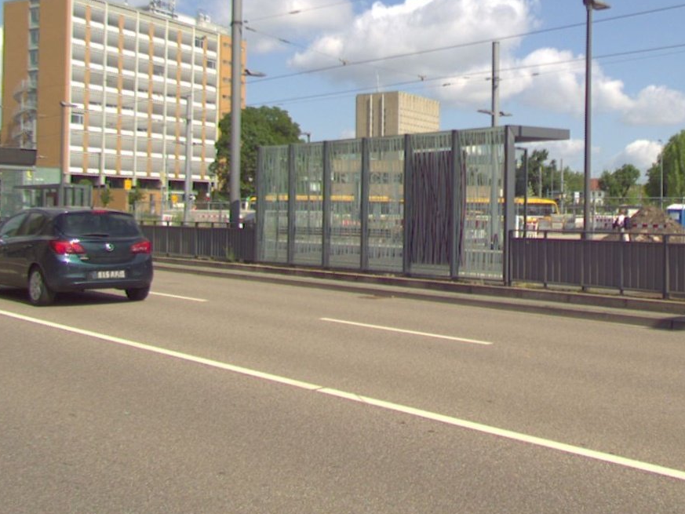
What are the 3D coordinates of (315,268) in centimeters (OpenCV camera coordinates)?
(-54, 23, 1757)

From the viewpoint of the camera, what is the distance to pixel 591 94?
11926 millimetres

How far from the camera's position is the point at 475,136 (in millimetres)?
14025

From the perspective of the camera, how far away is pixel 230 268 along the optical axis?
1912 centimetres

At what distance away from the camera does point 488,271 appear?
1327cm

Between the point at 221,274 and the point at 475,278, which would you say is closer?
the point at 475,278

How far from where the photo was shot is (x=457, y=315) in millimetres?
12111

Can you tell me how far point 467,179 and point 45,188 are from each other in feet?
172

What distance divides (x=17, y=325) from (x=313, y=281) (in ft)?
22.9

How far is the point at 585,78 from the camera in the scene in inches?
465

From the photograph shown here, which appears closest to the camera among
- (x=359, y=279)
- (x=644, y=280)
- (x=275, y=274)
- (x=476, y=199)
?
(x=644, y=280)

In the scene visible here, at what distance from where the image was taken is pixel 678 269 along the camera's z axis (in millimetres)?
10739

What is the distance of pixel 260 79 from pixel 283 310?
893cm

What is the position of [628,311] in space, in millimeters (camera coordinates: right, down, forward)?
(4222, 789, 11199)

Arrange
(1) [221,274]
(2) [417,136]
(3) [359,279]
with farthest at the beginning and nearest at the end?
(1) [221,274]
(3) [359,279]
(2) [417,136]

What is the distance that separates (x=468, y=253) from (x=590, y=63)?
3.83 meters

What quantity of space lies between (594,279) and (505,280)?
1.66 m

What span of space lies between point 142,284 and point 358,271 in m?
6.62

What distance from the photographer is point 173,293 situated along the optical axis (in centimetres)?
1220

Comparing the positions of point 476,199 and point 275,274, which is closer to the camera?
point 476,199

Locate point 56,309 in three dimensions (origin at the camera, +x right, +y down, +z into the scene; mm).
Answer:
(-3961, 689, 11782)

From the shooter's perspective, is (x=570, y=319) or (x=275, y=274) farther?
(x=275, y=274)

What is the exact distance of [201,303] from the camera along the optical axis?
1384 centimetres
